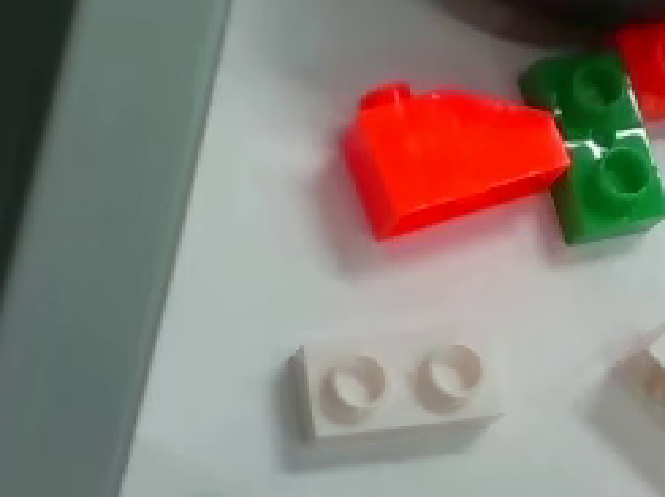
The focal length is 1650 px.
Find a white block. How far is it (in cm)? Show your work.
Location: (416, 378)
Opposite edges: (299, 394), (493, 371)
Size in the image = √((493 − 299)² + (394 − 371)²) = 195 px
Actual size ≈ 3.2 cm
Distance = focal length × actual size ÷ size in the image = 1650 × 3.2 ÷ 195 = 27.1 cm
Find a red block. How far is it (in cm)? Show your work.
Location: (432, 156)
Opposite edges: (351, 172), (545, 113)
Size in the image = √((545 − 351)² + (172 − 113)²) = 203 px
Actual size ≈ 3.4 cm
Distance = focal length × actual size ÷ size in the image = 1650 × 3.4 ÷ 203 = 27.6 cm
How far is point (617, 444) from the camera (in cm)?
27.7
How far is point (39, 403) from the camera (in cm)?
11.0
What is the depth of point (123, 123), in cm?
11.5
